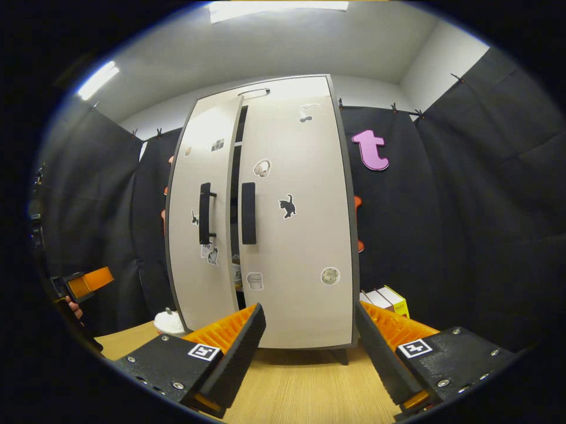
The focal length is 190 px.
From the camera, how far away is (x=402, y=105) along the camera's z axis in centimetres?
143.8

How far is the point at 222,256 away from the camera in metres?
0.45

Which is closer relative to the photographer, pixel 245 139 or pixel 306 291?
pixel 306 291

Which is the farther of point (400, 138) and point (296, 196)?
point (400, 138)

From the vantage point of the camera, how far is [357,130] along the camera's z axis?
0.96 m

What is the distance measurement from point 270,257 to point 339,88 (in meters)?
2.15

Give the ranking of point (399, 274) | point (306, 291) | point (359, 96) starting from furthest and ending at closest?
point (359, 96), point (399, 274), point (306, 291)

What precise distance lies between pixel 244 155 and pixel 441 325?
1.31 meters

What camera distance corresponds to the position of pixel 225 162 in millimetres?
505

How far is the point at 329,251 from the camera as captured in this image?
41.6 centimetres

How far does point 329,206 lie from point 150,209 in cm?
110.6

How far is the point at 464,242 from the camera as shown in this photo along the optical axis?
59.0 centimetres

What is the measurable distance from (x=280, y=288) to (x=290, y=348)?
0.21 m

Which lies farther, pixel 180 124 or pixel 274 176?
pixel 180 124

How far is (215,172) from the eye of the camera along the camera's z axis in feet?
1.66

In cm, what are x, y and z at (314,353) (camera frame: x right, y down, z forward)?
(8.5, 54.2, 45.8)

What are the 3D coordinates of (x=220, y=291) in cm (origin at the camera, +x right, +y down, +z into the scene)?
(-17.2, 23.5, 44.3)

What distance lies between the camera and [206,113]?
584 mm

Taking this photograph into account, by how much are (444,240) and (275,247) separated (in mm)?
939

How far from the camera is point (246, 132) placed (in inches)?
20.46

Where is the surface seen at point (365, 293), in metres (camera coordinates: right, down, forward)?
(0.295, 0.341, 0.583)

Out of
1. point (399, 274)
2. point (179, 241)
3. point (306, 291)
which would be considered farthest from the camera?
point (399, 274)

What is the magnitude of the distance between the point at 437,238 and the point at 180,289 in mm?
1184
